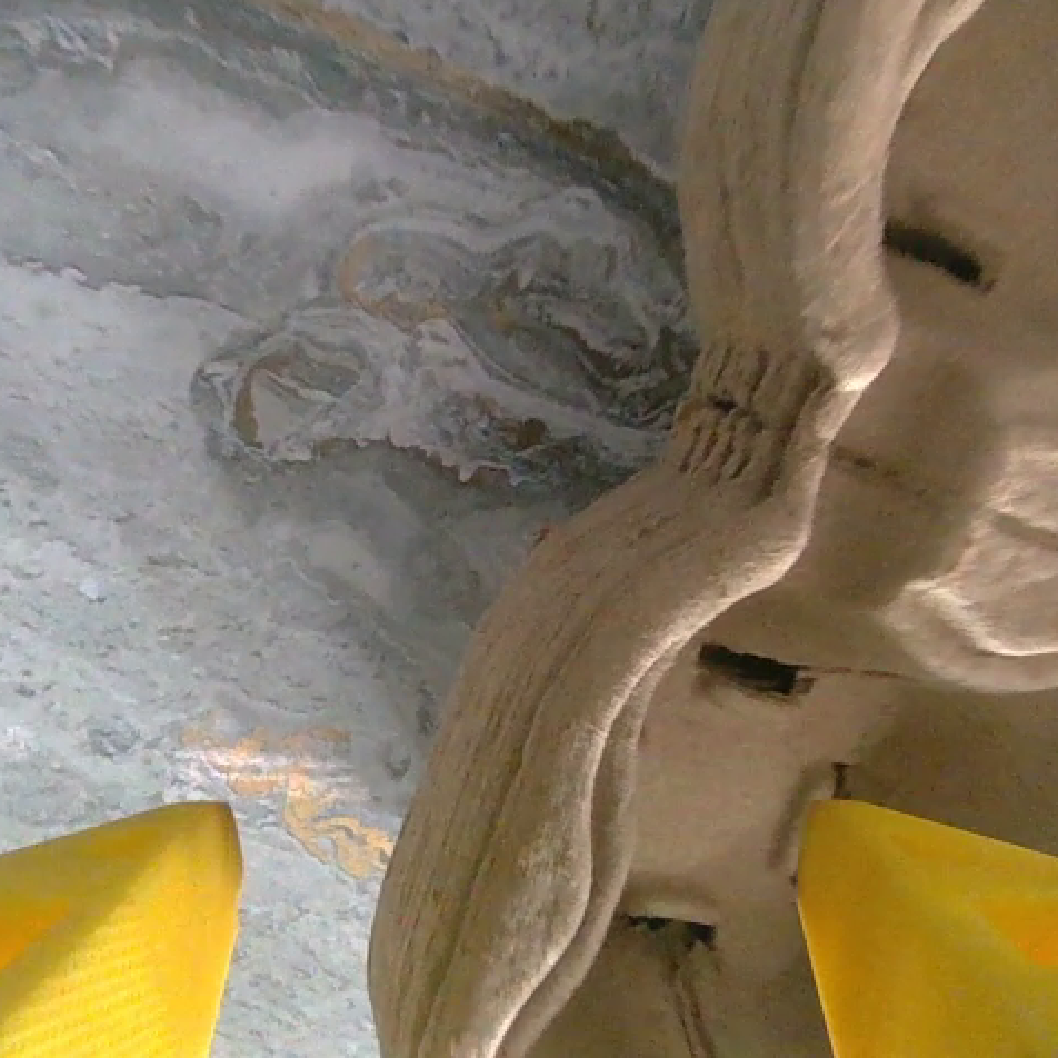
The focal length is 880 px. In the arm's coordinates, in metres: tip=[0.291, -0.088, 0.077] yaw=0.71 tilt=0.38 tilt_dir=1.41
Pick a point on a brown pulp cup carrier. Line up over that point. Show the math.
Brown pulp cup carrier: pixel (583, 723)
Going straight down, the gripper lands at: (518, 854)
Offset right in the image ~ 0.006 m
Offset up in the image ~ 0.016 m
Image right, in the arm's axes = (cos(yaw), sin(yaw)) = (cos(0.71), sin(0.71)) = (0.758, 0.652)
Image up, in the arm's axes = (-sin(yaw), cos(yaw)) = (-0.652, 0.758)
Move = offset right * image right + offset up * image up = 0.006 * (0.758, 0.652) + 0.016 * (-0.652, 0.758) = (-0.006, 0.016) m
Target = tip + move = (0.291, -0.088) + (-0.006, 0.016) = (0.285, -0.072) m
Distance to move = sqrt((-0.006)**2 + 0.016**2) = 0.017 m
Lined up already (within 0.02 m)? 0.017 < 0.02, so yes
